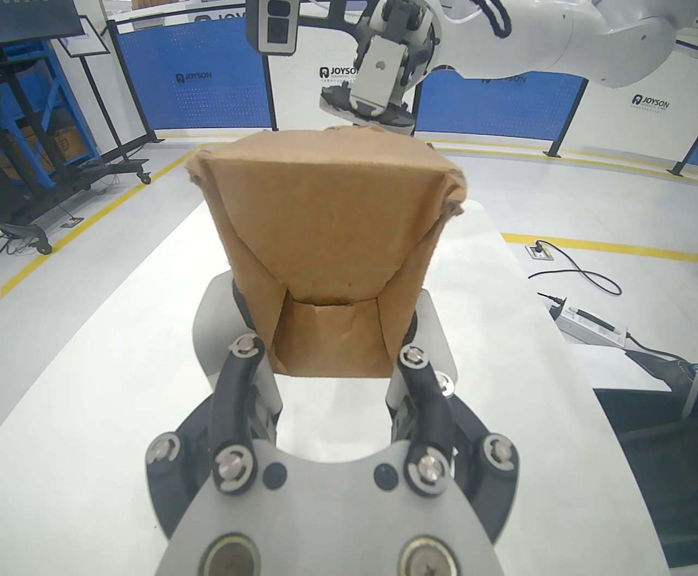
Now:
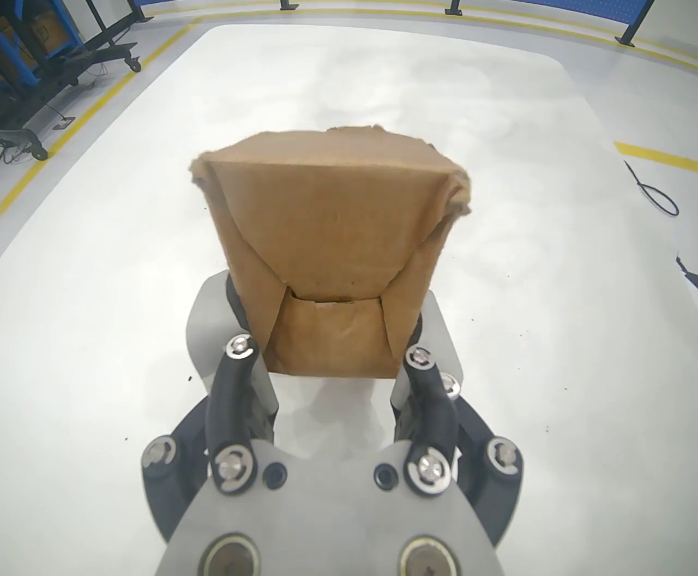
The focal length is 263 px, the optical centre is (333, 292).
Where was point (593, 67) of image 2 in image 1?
[526, 179]
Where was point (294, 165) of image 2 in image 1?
moved
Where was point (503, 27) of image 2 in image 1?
[449, 153]
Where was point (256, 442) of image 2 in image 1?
on the gripper
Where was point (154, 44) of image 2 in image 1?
[164, 162]
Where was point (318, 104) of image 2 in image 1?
hidden
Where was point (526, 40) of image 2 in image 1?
[468, 162]
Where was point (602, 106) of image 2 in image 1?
[537, 209]
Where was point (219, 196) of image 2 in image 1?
on the gripper
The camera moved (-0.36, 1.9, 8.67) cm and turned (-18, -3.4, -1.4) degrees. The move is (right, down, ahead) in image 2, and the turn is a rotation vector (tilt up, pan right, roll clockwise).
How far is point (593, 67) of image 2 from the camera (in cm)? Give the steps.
Match in image 1: (526, 179)
Lens distortion: too large to triangulate
Depth: about 157.9 cm
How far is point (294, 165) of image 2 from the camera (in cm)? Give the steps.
Match in image 1: it moved, so can't triangulate
Depth: about 6.0 cm
